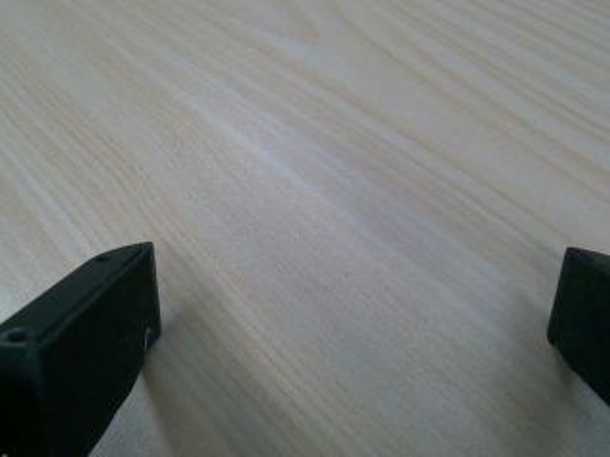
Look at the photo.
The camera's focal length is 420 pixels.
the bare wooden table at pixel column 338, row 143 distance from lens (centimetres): 12.3
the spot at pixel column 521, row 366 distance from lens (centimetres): 9.3
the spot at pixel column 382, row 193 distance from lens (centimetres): 11.5
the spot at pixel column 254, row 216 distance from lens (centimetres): 11.3
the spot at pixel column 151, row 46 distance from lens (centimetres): 14.5
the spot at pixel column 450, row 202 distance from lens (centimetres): 11.3
